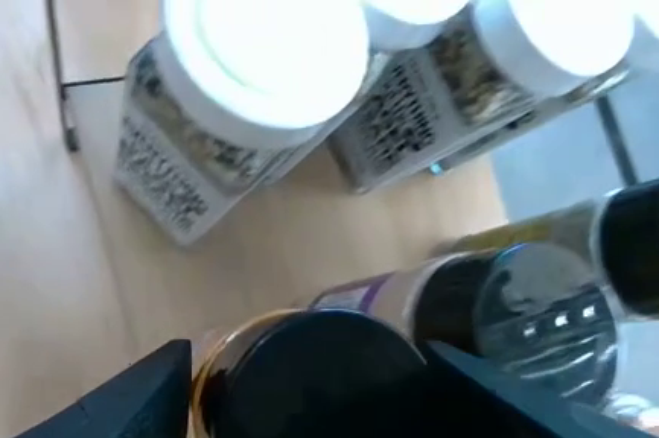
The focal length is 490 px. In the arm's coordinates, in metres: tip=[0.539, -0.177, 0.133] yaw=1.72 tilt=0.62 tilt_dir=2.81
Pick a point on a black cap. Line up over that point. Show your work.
Black cap: pixel (321, 418)
Spot straight below the gripper: (309, 358)
Gap right in the picture ≈ -0.007 m, ignoring height (the point only appears right of the landing spot because of the viewpoint)
Gap up in the picture ≈ -0.010 m
Picture right, in the arm's axes = (cos(yaw), sin(yaw)) = (cos(1.72), sin(1.72)) = (-0.149, 0.989)
Picture up, in the arm's axes = (-sin(yaw), cos(yaw)) = (-0.989, -0.149)
Move = gap right × picture right + gap up × picture up = -0.007 × (-0.149, 0.989) + (-0.010) × (-0.989, -0.149) = (0.011, -0.005) m
Target = tip + move = (0.539, -0.177) + (0.011, -0.005) = (0.550, -0.182) m
Distance to move = √(0.011² + (-0.005)²) = 0.012 m
Lined up before moving (within 0.02 m)? 0.012 < 0.02, so yes
